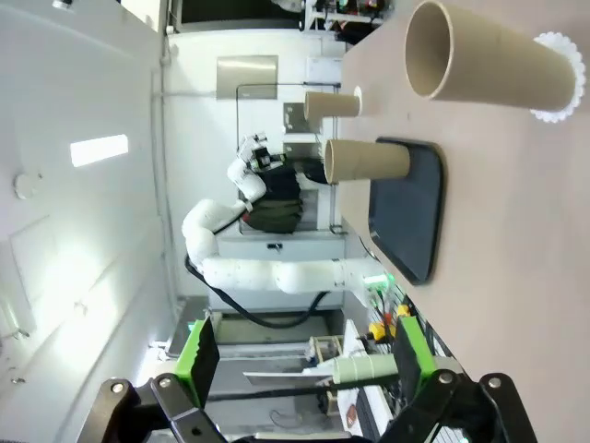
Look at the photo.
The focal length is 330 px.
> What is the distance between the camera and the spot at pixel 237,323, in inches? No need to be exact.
218
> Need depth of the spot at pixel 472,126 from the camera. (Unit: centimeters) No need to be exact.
40
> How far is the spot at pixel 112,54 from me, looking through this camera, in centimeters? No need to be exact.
232
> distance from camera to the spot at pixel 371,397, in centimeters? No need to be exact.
111
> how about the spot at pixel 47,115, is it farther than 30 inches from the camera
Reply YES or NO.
YES
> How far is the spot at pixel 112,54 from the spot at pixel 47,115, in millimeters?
1083
